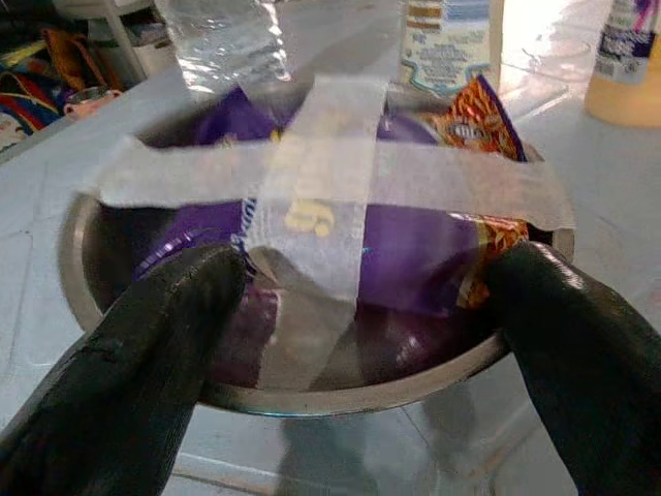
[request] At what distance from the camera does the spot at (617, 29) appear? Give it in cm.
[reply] ~20.8 centimeters
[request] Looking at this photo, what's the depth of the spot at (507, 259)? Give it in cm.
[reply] ~9.1 centimeters
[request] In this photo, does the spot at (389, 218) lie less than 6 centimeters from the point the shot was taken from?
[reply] no
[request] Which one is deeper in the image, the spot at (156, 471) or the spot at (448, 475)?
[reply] the spot at (448, 475)
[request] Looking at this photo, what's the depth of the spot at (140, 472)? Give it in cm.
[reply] ~6.2 centimeters
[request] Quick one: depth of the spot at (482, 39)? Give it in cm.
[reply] ~20.9 centimeters
